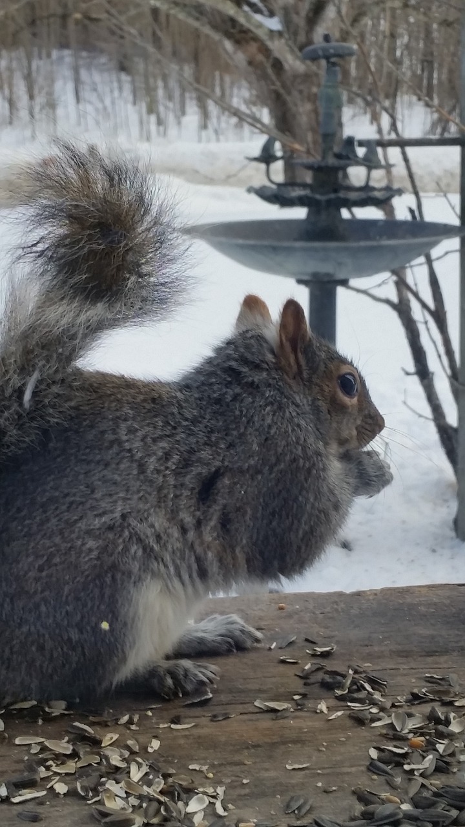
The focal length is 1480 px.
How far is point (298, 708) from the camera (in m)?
2.22
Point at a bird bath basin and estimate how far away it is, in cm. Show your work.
Location: (323, 256)
Edges: (190, 233), (458, 233)
Span in pixels = 458 - 190 = 268 px
Physical span ≈ 52.0 cm
Distance = focal length × physical span / span in pixels = 1480 × 52.0 / 268 = 287.2 cm
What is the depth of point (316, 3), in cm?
393.9
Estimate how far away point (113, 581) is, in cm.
208.4
